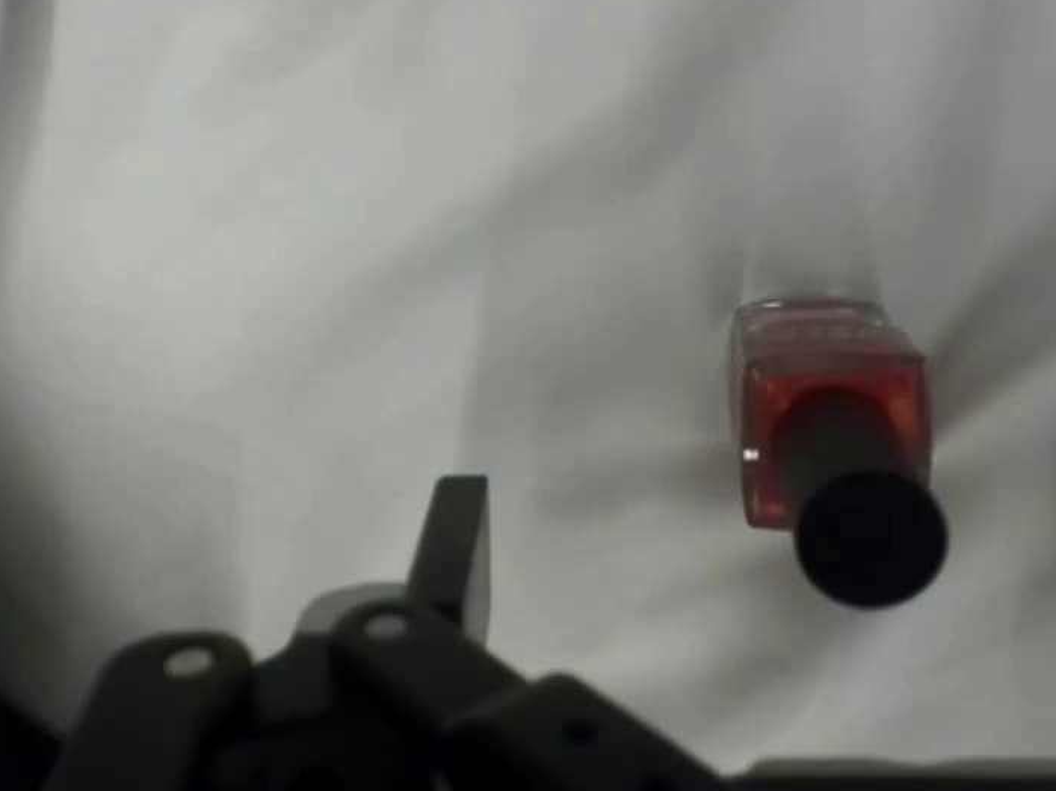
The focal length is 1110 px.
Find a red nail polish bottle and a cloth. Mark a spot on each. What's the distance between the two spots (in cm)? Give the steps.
Red nail polish bottle: pixel (833, 396), depth ≈ 15.6 cm
Cloth: pixel (174, 230), depth ≈ 21.1 cm
Offset in the image plane ≈ 11.7 cm
Depth offset = 21.1 - 15.6 = 5.5 cm
Distance = √(offset in the image plane² + depth offset²) = √(11.7² + 5.5²) = 12.9 cm
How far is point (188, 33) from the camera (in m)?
0.20
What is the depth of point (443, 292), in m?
0.21
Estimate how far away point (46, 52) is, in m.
0.21
